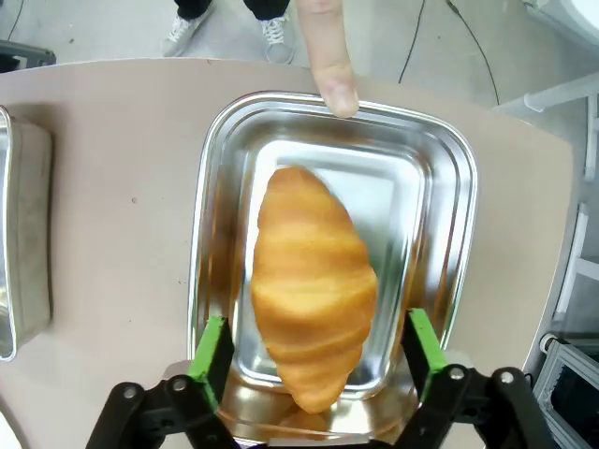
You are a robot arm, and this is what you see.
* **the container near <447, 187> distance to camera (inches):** 6.4
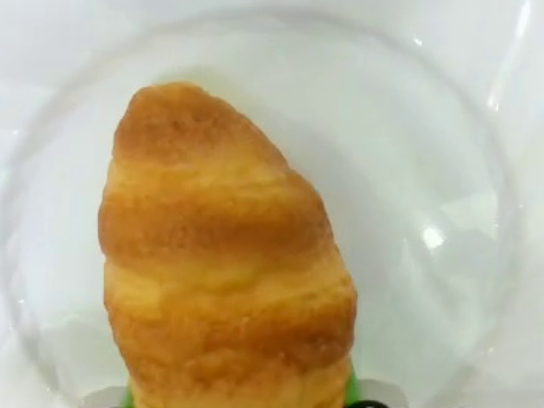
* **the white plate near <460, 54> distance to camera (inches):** 4.7
